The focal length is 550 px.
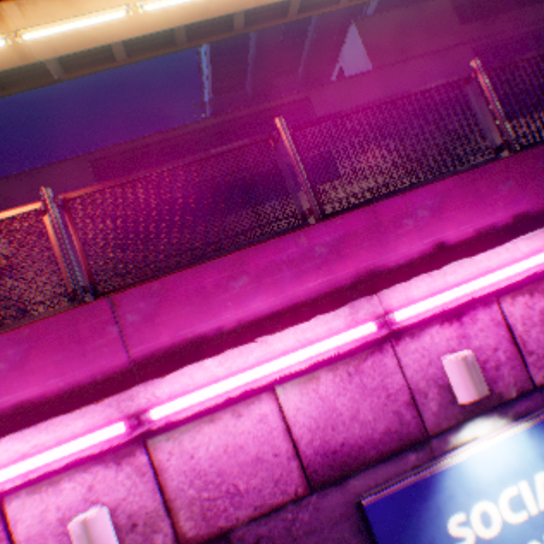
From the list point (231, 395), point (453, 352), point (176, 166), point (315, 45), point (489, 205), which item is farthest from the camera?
point (315, 45)

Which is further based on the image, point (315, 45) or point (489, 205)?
point (315, 45)

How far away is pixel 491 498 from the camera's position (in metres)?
4.97

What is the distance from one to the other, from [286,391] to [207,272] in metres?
1.34

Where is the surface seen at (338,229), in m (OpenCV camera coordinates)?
(0.69, -0.42, 5.45)

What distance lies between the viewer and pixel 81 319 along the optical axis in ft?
16.9

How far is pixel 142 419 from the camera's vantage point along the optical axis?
4695 millimetres

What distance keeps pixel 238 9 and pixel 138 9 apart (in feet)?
7.94

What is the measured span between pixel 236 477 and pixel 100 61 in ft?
47.4

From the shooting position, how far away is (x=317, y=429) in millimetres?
5073

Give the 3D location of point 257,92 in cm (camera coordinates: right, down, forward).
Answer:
(-115, -1708, 5214)

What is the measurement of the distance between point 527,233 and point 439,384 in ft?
6.19

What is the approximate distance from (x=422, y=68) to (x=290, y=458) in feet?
92.2

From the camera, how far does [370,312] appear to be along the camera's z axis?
5116 millimetres

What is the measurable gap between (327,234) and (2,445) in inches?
131

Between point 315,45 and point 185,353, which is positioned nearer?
point 185,353

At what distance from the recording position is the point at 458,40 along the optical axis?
1150 inches

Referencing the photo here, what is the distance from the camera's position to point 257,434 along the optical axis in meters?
5.03

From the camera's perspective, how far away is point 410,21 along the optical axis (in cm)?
2918

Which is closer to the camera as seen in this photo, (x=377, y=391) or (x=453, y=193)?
(x=377, y=391)

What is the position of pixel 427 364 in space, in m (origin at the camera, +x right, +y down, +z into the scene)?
(1.53, 0.89, 5.24)

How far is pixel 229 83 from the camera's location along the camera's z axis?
51.7 meters

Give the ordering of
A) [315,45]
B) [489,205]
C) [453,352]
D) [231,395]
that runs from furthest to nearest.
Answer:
[315,45] > [489,205] > [453,352] > [231,395]
